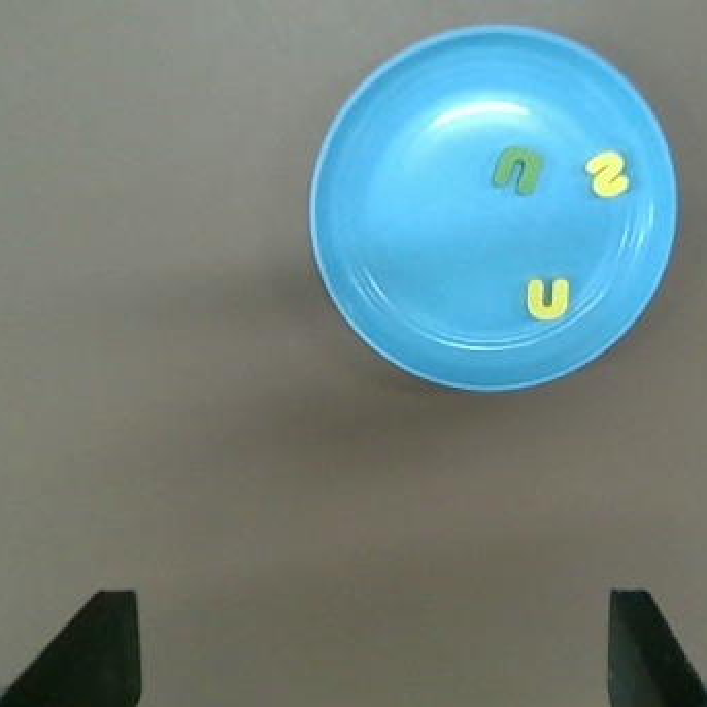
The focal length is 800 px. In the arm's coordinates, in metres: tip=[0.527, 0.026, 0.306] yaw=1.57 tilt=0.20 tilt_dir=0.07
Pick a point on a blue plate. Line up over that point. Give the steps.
Blue plate: at (402, 266)
Spot straight below the gripper: (400, 267)
Error right in the image ≈ 0.001 m
Error up in the image ≈ 0.000 m
Image right, in the arm's axes = (cos(yaw), sin(yaw)) = (cos(1.57), sin(1.57)) = (0.001, 1.000)
Image up, in the arm's axes = (-sin(yaw), cos(yaw)) = (-1.000, 0.001)
Move = error right · image right + error up · image up = 0.001 · (0.001, 1.000) + 0.000 · (-1.000, 0.001) = (0.000, 0.001) m
Target = tip + move = (0.527, 0.026) + (0.000, 0.001) = (0.527, 0.027) m
Length of the move = √(0.000² + 0.001²) = 0.001 m
Already lined up (within 0.02 m)? 0.001 < 0.02, so yes
